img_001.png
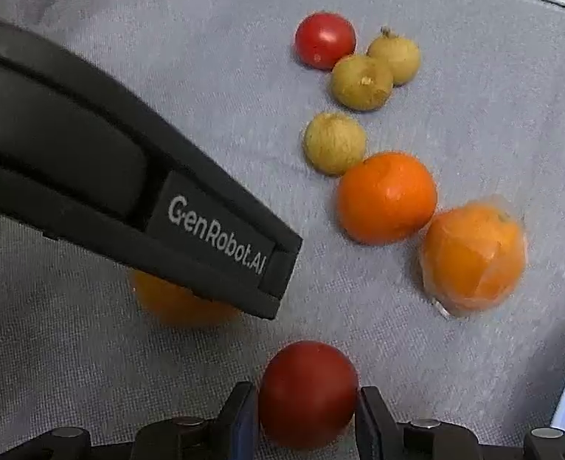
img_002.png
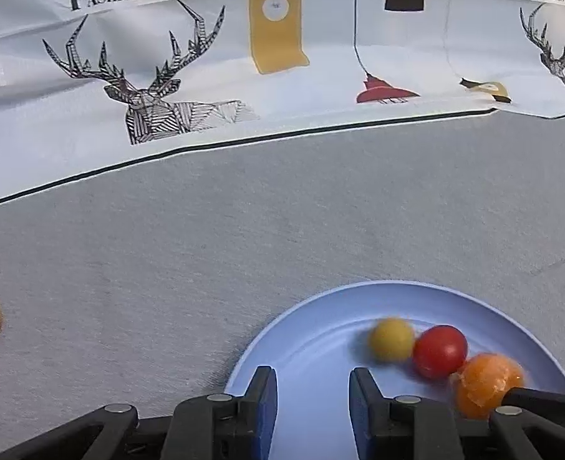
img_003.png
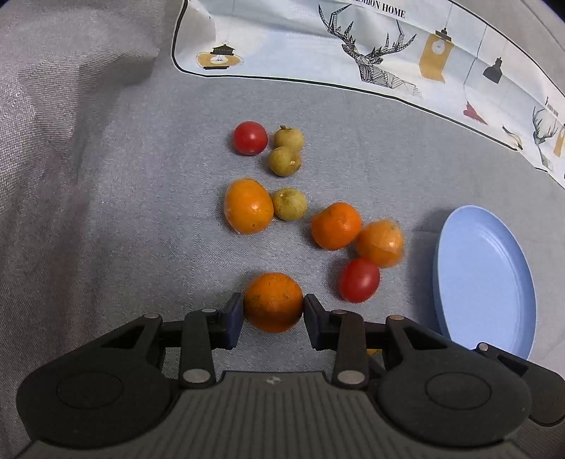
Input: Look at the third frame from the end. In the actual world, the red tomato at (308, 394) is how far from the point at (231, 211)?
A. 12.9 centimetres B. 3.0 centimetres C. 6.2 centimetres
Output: C.
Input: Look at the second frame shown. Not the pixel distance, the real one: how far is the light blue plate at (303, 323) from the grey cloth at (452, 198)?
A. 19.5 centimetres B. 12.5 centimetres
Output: A.
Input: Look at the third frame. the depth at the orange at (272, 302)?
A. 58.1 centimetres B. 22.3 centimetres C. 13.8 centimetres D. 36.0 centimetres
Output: C.
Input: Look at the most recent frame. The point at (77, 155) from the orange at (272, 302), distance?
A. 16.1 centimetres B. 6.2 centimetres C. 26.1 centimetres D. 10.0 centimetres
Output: A.
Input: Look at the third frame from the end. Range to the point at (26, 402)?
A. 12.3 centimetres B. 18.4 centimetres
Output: B.
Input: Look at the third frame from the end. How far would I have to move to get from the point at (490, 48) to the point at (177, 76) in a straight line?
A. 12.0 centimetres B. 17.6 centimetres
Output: B.
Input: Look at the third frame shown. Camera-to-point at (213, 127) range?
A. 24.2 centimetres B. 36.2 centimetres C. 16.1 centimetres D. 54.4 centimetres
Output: A.
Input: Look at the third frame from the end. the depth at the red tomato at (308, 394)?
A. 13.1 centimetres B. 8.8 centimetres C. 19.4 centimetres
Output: A.
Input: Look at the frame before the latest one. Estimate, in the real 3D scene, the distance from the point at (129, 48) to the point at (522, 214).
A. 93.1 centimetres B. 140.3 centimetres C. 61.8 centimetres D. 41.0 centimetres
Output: D.
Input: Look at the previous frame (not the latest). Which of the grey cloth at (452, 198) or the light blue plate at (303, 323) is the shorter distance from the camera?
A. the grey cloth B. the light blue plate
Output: B.
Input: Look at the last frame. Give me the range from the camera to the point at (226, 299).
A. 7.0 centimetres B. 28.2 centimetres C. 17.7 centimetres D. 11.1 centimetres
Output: C.
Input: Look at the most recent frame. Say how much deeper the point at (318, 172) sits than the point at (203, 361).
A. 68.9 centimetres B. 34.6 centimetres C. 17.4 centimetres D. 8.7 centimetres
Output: C.
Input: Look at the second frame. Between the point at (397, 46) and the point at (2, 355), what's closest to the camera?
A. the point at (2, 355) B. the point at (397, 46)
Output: A.
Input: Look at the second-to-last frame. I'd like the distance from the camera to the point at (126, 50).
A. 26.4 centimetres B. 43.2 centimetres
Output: B.
